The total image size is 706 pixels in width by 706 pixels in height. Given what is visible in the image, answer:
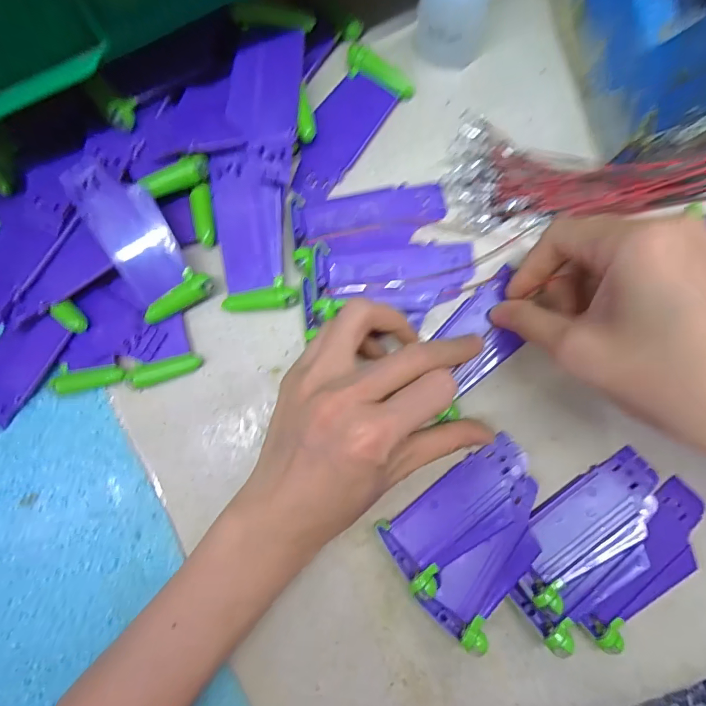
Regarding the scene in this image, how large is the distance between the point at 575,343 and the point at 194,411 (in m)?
0.203

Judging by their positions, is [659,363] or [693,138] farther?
[693,138]

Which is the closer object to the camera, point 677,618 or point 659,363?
point 659,363

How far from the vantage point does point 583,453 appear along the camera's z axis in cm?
22.8

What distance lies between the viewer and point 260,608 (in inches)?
7.98

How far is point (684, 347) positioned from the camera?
0.488ft

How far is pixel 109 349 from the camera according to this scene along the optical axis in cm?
24.2

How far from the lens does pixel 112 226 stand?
227 millimetres

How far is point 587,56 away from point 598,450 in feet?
0.698

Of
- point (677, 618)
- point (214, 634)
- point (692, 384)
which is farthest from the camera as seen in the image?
point (677, 618)

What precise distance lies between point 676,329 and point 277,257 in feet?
0.615

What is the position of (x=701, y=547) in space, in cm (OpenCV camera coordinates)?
(18.2, 10.2, 21.7)

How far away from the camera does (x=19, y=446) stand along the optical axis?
25.0 centimetres

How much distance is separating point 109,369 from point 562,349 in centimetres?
24.4

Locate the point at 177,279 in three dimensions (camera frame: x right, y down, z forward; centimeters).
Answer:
(-9.9, -4.2, 23.5)

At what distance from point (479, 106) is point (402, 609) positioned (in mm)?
289

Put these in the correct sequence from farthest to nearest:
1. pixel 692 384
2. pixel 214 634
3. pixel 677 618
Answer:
pixel 677 618 > pixel 214 634 > pixel 692 384

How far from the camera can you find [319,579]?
0.760ft

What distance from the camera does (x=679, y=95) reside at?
185 millimetres

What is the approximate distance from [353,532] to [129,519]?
131mm

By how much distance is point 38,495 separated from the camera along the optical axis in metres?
0.247

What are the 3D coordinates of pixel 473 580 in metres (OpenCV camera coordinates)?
(0.064, 0.120, 0.219)

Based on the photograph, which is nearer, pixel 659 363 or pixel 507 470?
pixel 659 363
